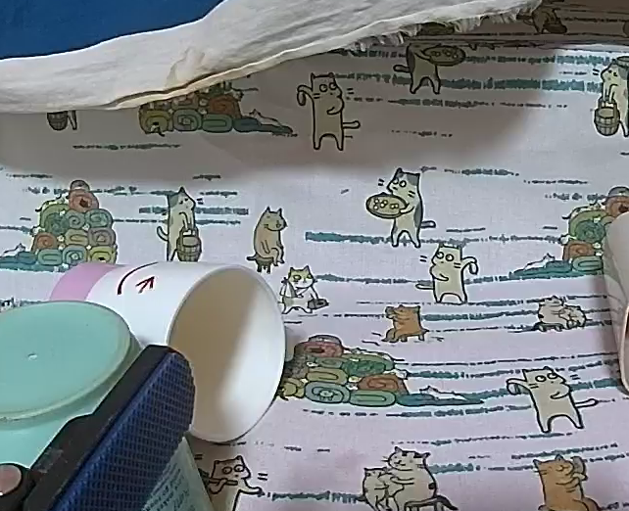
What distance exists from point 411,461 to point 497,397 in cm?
6.0

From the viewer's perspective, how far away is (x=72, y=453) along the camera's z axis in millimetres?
86

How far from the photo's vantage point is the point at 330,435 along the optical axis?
271mm

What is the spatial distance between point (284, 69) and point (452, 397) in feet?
0.78

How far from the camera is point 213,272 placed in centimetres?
25.2

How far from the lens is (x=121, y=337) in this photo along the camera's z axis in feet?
0.62

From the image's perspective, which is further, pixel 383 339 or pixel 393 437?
pixel 383 339

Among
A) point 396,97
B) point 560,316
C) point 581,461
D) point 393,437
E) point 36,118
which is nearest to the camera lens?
point 581,461

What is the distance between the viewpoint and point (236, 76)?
12.29 inches

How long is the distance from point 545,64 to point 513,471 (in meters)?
0.26

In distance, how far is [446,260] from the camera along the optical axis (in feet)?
1.32

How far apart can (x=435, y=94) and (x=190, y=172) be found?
17.9 cm

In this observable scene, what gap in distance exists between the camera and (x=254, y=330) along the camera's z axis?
30.0cm

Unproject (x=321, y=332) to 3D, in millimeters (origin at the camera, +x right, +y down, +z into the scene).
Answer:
(4, 45, 354)

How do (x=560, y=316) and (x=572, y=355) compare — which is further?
(x=560, y=316)

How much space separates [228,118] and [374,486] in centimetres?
26.4

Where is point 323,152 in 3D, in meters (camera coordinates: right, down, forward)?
(0.006, -0.070, 0.406)

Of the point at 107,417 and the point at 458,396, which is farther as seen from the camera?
the point at 458,396

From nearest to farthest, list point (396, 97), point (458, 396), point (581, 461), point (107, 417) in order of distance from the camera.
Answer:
point (107, 417) → point (581, 461) → point (458, 396) → point (396, 97)

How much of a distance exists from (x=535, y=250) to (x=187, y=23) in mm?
271

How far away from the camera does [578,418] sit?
25.7 cm

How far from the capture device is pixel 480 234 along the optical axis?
40.3 centimetres

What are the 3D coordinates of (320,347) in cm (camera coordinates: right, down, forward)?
(0.3, 5.2, 34.0)
